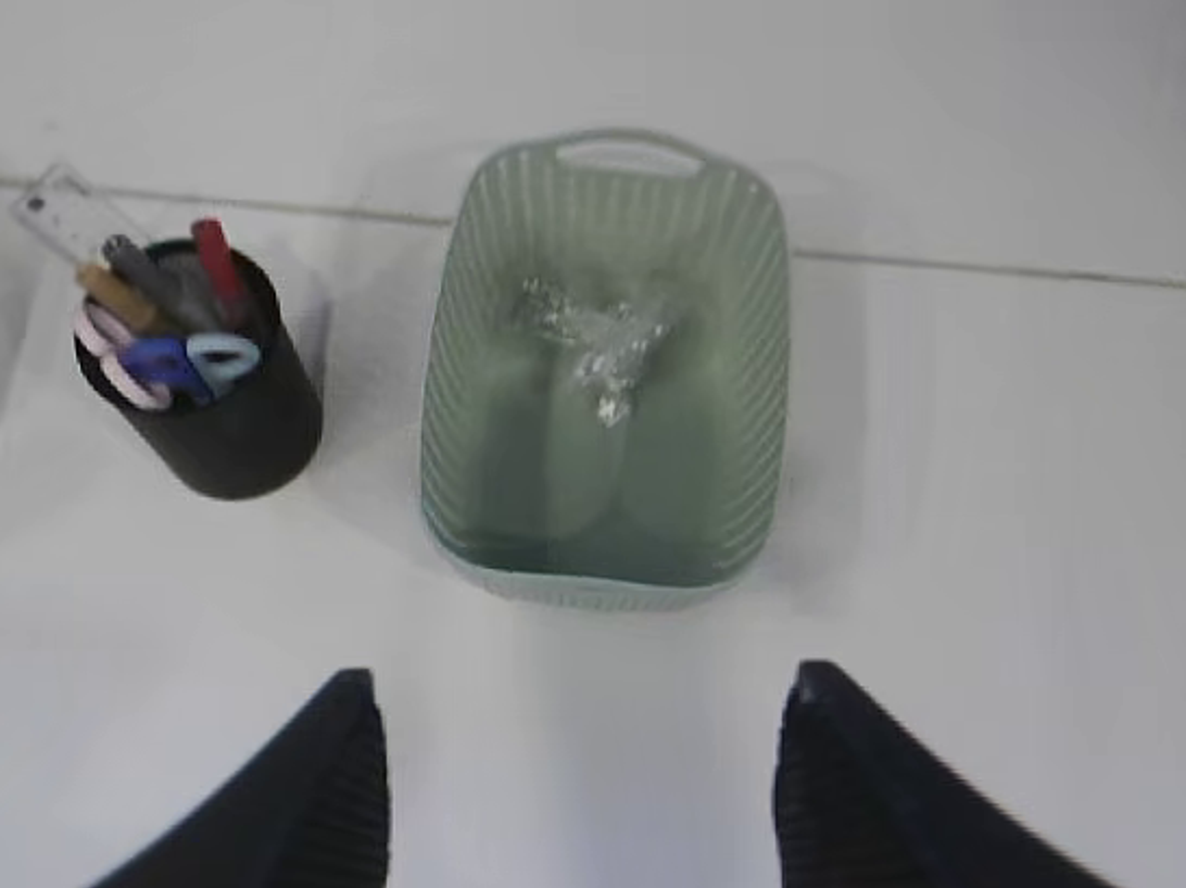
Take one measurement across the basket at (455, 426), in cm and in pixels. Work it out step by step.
Physical size ≈ 15.7 cm
Opposite edges: (431, 346), (788, 371)
Size in the image = √((788 - 431)² + (371 - 346)²) = 358 px
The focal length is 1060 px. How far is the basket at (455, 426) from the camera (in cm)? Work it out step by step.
Depth = focal length × physical size / size in the image = 1060 × 15.7 / 358 = 46.5 cm
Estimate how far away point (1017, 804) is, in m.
0.481
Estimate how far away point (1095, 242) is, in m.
0.581
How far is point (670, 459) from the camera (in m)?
0.530
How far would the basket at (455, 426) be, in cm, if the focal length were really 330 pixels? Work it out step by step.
Depth = focal length × physical size / size in the image = 330 × 15.7 / 358 = 14.5 cm
